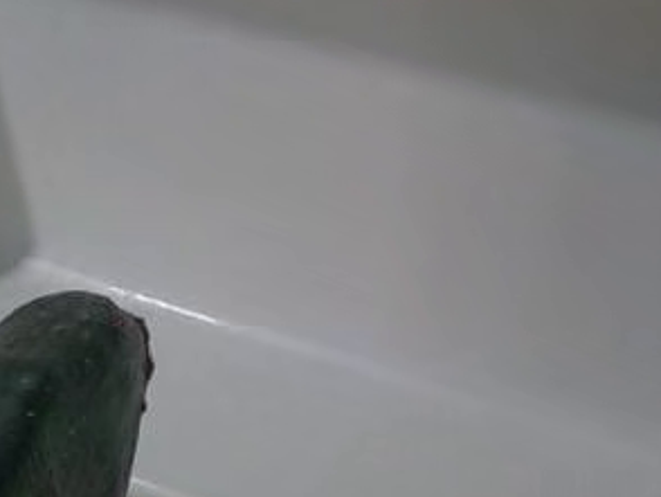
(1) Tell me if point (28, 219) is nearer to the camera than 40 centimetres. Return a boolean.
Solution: True
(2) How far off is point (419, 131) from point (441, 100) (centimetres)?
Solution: 1.1 centimetres
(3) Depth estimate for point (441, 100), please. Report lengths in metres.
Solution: 0.202 metres.
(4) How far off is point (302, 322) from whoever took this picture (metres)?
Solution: Its depth is about 0.270 metres.
